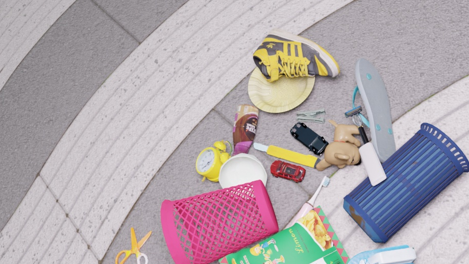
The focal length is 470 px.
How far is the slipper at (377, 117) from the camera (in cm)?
112.1
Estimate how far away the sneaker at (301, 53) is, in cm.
119.0
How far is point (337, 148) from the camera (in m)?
1.046
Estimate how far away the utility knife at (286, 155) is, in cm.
117.7
